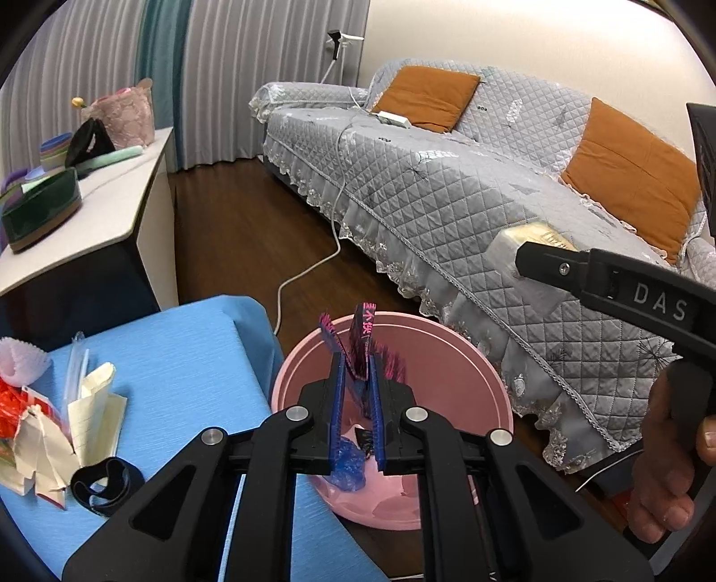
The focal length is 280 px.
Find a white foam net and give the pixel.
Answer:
(20, 361)

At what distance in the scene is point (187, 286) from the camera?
0.725 meters

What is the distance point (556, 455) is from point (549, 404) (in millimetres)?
130

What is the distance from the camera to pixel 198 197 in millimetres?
1224

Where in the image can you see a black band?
[105, 486]

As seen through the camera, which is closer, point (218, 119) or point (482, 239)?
point (482, 239)

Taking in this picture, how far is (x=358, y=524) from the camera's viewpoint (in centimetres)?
15.8

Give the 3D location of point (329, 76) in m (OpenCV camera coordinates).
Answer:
(-0.220, -1.616, 1.601)

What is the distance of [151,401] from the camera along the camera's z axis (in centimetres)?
17.0

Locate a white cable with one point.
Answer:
[309, 269]

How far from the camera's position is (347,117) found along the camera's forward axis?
0.975 meters

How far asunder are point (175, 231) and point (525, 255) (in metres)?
1.219

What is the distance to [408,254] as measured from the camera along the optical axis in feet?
2.147

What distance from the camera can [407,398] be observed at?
3.50 inches

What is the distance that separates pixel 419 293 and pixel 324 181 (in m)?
0.519

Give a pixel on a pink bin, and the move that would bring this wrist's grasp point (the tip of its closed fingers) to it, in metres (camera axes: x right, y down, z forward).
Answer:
[470, 358], offset (0.139, 0.048, 0.183)

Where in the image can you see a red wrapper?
[9,408]

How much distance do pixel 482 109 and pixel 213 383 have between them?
1353mm

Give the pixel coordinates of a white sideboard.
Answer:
(112, 193)

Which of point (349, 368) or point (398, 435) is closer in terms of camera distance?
point (398, 435)

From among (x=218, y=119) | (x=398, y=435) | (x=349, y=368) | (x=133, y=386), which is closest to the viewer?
(x=398, y=435)

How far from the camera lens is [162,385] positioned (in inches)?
7.24

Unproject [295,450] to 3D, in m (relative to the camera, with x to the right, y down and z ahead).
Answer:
(-0.018, 0.045, 0.067)
